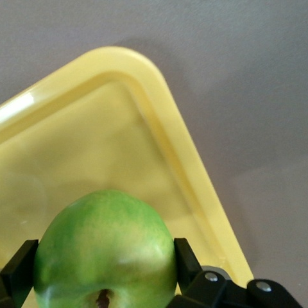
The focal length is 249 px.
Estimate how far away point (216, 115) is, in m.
0.190
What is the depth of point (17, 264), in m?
0.121
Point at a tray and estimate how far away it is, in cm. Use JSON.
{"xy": [128, 128], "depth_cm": 19.1}
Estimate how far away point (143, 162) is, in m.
0.202
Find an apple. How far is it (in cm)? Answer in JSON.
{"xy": [105, 247], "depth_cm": 11.9}
